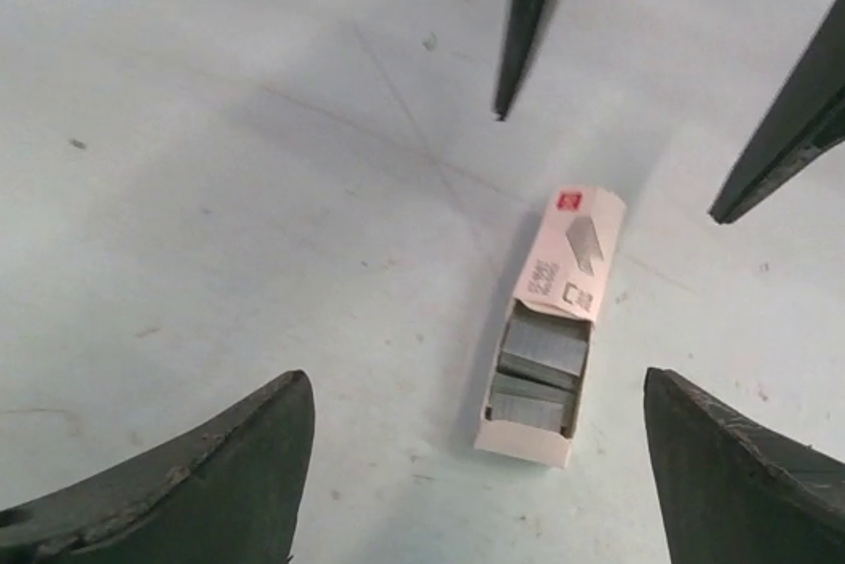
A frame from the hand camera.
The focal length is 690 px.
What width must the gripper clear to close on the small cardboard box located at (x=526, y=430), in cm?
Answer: About 2.9 centimeters
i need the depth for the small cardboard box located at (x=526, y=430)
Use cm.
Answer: About 20.8 centimeters
